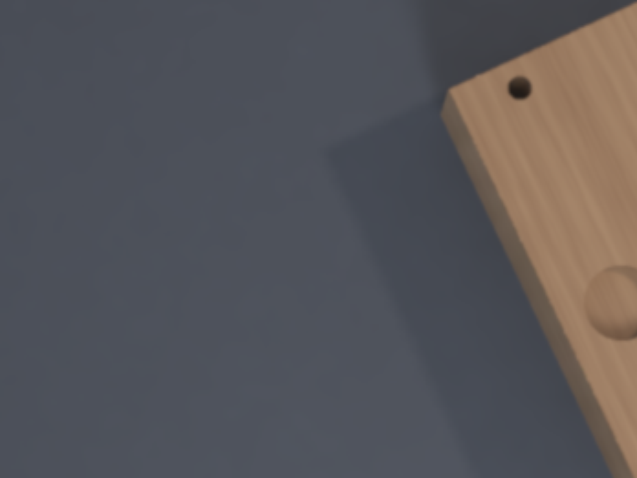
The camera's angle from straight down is 5°.
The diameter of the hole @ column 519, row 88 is 11mm.
